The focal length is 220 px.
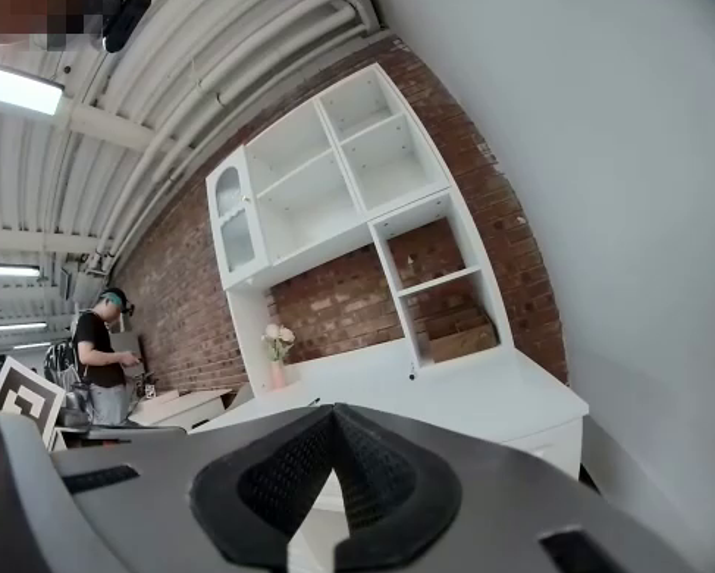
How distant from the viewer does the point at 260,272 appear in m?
0.85

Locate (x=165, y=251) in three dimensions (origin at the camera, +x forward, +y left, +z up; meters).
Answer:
(1.643, 1.801, 0.347)

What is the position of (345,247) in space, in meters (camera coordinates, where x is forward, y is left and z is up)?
(0.907, 0.047, 0.161)

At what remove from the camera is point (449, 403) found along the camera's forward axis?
16.06 inches

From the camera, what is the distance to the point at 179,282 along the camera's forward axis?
60.43 inches

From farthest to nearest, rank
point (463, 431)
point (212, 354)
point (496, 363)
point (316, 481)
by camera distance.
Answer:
point (212, 354) → point (496, 363) → point (463, 431) → point (316, 481)

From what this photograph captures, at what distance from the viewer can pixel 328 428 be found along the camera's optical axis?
0.09 metres

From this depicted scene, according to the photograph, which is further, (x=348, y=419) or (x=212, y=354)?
(x=212, y=354)

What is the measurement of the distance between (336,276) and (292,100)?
125.6cm

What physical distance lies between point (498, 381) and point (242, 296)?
1.03 metres

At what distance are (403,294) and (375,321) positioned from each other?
371mm

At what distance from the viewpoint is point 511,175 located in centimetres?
78.7

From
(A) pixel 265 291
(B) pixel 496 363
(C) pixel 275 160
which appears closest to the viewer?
(B) pixel 496 363

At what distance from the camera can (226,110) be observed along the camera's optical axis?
1.16 m

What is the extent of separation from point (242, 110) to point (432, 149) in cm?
140.7

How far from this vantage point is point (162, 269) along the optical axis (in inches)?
65.33

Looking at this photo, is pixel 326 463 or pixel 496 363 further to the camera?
pixel 496 363

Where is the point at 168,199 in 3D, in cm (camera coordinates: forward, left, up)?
(163.9, 181.3, 88.0)

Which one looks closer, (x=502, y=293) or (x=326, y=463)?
(x=326, y=463)

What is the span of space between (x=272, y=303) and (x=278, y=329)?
277mm

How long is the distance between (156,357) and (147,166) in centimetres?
185.4

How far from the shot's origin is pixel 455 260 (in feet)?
2.95

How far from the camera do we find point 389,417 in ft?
0.29
